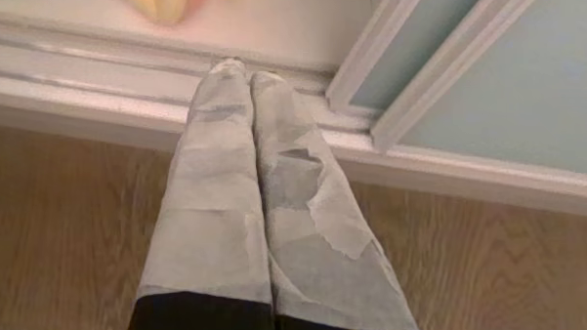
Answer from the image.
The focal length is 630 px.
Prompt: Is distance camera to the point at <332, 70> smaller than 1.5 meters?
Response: yes

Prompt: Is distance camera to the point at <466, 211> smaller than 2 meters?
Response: yes

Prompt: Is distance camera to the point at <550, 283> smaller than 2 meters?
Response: yes

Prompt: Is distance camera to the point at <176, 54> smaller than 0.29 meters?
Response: no

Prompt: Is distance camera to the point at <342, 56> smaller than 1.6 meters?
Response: yes

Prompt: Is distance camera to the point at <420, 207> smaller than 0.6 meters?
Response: no

